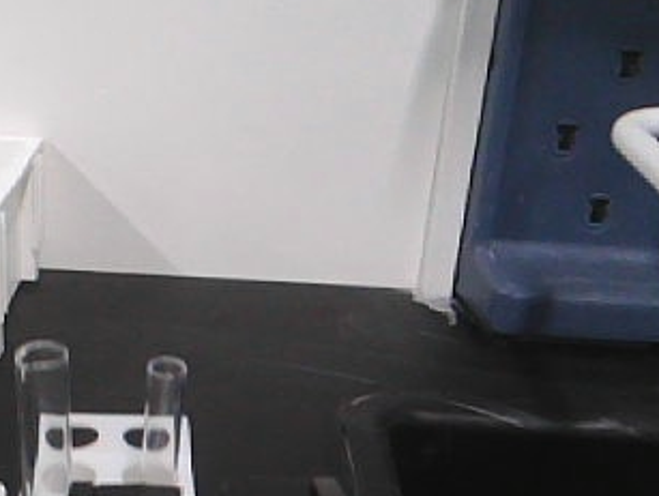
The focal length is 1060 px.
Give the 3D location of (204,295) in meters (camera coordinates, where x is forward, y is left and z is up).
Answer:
(0.835, 0.098, -0.037)

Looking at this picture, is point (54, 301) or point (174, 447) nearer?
point (174, 447)

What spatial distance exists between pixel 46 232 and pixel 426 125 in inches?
12.36

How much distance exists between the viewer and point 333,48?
0.815 meters

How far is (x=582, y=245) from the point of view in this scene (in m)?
0.850

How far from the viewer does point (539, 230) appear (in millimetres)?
847

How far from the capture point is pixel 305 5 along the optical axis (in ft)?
2.631

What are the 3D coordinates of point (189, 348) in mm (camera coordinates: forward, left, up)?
(745, 98, -72)

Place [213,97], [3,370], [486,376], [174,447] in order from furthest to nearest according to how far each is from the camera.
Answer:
[213,97]
[486,376]
[3,370]
[174,447]

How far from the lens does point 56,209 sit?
2.758 ft

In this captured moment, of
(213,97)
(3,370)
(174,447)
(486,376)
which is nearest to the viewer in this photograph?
(174,447)

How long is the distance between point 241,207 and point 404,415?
245mm

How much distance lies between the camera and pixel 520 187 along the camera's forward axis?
2.733ft

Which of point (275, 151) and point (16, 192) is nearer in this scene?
point (16, 192)

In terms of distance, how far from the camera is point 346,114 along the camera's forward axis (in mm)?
834

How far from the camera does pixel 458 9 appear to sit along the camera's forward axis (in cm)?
81.3

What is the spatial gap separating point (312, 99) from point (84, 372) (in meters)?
0.281

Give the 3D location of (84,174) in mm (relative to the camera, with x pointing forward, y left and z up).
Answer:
(832, 194, 58)

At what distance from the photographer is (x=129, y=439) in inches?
17.82

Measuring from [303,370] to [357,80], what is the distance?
23.5cm

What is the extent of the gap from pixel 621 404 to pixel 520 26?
0.273 m

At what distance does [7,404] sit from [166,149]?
0.266 meters

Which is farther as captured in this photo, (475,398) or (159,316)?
(159,316)
